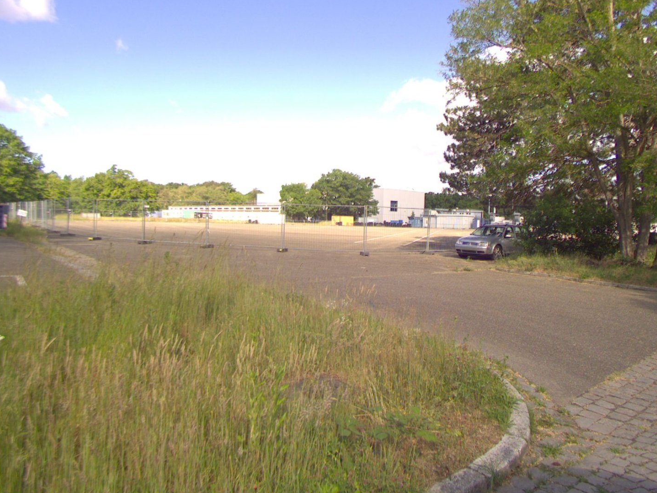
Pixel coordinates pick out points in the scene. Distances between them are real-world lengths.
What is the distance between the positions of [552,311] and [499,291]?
6.76 feet

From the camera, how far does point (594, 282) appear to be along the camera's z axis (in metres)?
12.4

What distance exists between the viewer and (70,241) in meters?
21.2

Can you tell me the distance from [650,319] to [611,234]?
389 inches

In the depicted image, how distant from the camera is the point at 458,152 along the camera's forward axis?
1003 inches

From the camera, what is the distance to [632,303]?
29.0 feet

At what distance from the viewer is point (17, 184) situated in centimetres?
7967

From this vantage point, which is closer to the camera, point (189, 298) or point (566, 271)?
point (189, 298)

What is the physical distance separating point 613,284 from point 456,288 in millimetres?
5285

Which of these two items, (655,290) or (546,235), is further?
(546,235)

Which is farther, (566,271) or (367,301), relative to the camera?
(566,271)

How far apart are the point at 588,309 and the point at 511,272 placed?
247 inches

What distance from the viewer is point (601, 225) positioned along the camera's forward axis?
15.6m

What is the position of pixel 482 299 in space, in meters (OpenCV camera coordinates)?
(2.96, 0.97, 8.75)

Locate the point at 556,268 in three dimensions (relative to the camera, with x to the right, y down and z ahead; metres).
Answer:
(6.89, 0.65, 13.75)

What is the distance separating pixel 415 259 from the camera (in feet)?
55.8

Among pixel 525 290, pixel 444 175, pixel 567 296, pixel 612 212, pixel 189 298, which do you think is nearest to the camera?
pixel 189 298

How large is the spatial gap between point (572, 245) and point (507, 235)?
7.93 ft

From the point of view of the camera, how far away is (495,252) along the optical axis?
17.9 meters

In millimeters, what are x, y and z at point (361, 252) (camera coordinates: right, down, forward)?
(1370, 244, 18911)

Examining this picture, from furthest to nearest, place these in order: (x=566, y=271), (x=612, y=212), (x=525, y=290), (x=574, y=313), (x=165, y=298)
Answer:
1. (x=612, y=212)
2. (x=566, y=271)
3. (x=525, y=290)
4. (x=574, y=313)
5. (x=165, y=298)

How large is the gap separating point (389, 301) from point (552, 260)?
8297 mm

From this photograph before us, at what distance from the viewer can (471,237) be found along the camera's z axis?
1860 centimetres
